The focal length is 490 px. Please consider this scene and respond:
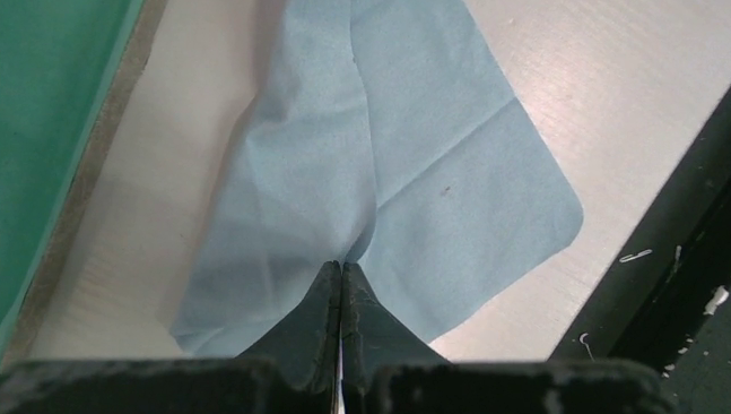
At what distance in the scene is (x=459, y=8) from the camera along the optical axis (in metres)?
0.15

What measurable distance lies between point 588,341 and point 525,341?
0.04 meters

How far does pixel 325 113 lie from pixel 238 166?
0.03m

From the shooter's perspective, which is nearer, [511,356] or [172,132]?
[172,132]

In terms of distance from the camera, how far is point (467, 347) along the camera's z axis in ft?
0.56

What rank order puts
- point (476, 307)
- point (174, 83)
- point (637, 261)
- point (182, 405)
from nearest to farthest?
point (182, 405) → point (174, 83) → point (476, 307) → point (637, 261)

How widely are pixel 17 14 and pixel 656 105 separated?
196 mm

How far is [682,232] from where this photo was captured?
18.9cm

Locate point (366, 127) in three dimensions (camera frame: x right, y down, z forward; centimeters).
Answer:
(0.0, -2.4, 15.0)

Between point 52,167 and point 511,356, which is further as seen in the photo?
point 511,356

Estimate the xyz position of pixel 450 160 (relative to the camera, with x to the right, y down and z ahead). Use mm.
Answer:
(27, -15, 157)

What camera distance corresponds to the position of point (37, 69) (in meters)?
0.14

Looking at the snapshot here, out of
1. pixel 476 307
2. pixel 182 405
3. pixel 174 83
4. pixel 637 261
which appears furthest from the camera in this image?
pixel 637 261

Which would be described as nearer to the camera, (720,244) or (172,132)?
(172,132)

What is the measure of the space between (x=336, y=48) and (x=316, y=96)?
0.01 meters

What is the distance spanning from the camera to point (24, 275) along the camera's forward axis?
14.9cm

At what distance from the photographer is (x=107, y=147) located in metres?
0.14

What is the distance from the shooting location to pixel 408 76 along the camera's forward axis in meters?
0.15

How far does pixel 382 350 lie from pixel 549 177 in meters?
0.10

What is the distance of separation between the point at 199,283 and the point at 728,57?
0.607ft

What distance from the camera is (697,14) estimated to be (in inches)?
6.11

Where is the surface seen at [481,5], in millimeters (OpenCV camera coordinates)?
(35, -60, 148)

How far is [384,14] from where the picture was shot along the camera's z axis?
14.5cm
